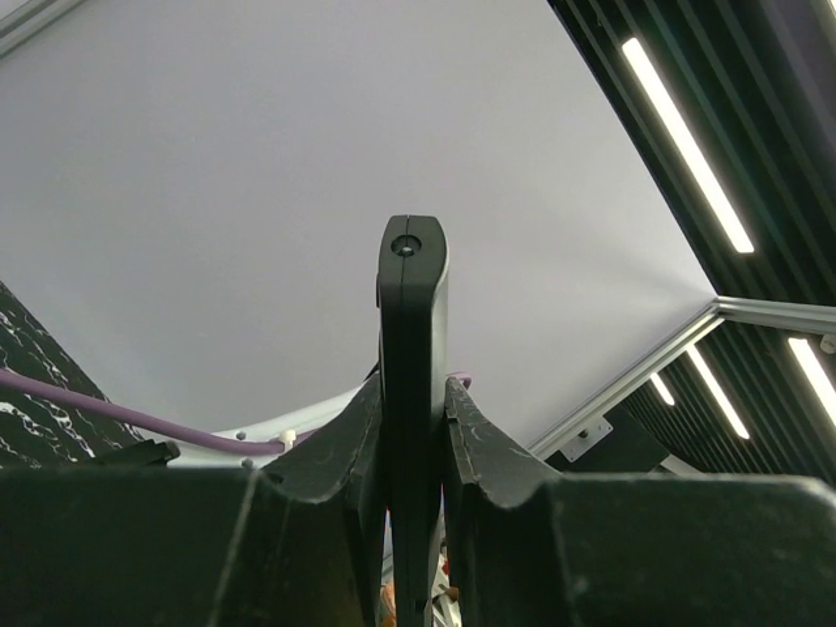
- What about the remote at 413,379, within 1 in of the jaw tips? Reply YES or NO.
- NO
